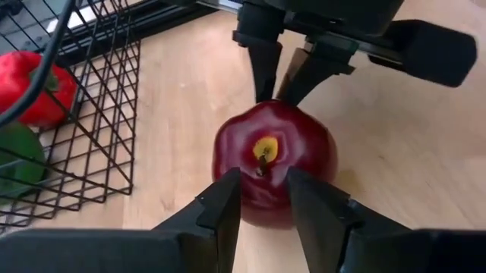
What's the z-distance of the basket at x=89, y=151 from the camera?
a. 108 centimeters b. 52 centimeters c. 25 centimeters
c
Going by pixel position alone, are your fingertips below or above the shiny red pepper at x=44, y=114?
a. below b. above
a
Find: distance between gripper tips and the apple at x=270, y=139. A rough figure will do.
2 centimeters
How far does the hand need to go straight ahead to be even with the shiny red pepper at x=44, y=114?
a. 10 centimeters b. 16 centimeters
b
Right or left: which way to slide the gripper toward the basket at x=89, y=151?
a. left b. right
a
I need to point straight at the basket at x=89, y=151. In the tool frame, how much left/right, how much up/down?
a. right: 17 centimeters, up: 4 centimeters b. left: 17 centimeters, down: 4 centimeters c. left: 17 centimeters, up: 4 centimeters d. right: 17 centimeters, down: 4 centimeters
b
